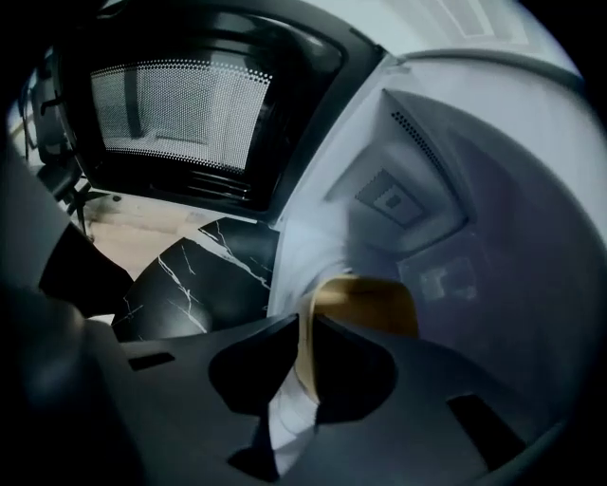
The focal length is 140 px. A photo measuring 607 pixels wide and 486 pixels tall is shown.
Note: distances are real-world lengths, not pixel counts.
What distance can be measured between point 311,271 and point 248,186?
13.7 centimetres

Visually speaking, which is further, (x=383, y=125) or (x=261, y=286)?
(x=261, y=286)

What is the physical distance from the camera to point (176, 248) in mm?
158

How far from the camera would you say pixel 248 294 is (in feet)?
0.595

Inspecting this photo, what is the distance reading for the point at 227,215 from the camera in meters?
0.210

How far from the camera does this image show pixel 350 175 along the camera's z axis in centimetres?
13.5

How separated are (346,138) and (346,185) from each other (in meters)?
0.053

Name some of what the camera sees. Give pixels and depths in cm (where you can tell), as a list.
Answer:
- dark marble table [191, 279]: 15.3 cm
- tan container [369, 302]

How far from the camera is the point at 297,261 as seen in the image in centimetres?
18.2

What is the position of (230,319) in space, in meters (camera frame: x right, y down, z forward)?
(-0.094, 0.098, 0.158)

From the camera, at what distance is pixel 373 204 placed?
0.578 ft

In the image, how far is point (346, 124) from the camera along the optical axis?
0.093 metres

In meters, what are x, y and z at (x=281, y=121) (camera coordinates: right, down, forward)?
(-0.021, -0.110, 0.106)

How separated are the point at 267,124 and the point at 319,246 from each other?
16.3 cm

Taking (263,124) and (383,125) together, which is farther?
(263,124)

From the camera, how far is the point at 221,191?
164 millimetres

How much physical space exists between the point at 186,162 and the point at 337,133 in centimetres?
17.3

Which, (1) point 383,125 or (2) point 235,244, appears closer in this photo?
(1) point 383,125
